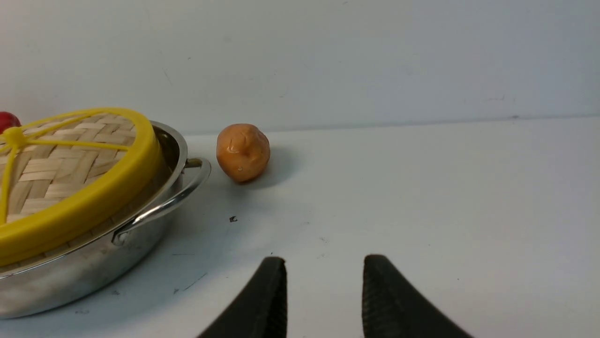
Input: in the picture how much farther away the point at (276,153) is than the point at (300,273)
Output: 0.183 m, approximately.
Input: Roughly how much farther back than the point at (515,260) is the point at (472,200)?
Output: 0.072 m more distance.
Input: From where the camera stands, is the point at (26,195) or the point at (567,142) closer?
Output: That would be the point at (26,195).
Input: I'd like the distance from the camera to the point at (261,243).
Output: About 0.408 m from the camera.
